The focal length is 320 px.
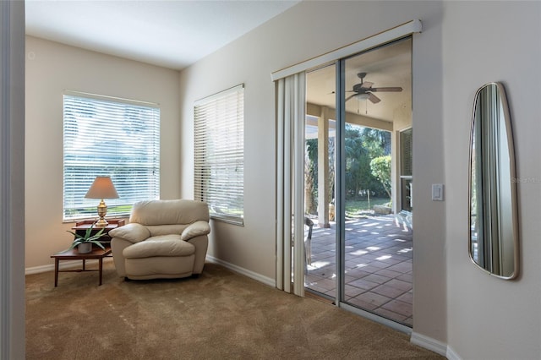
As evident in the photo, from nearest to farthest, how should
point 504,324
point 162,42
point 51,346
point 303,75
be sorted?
1. point 504,324
2. point 51,346
3. point 303,75
4. point 162,42

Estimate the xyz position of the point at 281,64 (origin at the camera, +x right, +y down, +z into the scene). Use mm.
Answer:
(113, -1238, 3383)

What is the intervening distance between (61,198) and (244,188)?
2442 millimetres

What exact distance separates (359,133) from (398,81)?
20.2 inches

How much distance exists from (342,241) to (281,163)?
103cm

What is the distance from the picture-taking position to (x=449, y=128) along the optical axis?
211cm

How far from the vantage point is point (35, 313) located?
2.72 m

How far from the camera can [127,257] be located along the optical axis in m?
3.39

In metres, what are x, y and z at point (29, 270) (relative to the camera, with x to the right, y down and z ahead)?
(-2.96, 1.12, 3.87)

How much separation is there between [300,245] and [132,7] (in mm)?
2964

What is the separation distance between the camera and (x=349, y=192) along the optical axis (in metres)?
2.85

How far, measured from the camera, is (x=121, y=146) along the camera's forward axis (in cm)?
463

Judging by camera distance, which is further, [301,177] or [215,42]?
[215,42]

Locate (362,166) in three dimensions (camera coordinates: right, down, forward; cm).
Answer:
(81, -12, 277)

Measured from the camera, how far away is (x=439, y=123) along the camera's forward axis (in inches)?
86.4

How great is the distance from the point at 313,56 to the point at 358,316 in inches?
94.9

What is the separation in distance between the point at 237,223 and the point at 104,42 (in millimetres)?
2906

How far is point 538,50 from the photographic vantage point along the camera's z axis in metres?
1.33

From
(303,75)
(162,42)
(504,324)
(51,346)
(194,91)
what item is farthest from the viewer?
(194,91)

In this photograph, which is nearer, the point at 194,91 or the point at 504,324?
the point at 504,324

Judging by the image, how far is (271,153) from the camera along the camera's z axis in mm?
3500

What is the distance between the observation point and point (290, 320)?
2600 millimetres

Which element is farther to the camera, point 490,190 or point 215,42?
point 215,42
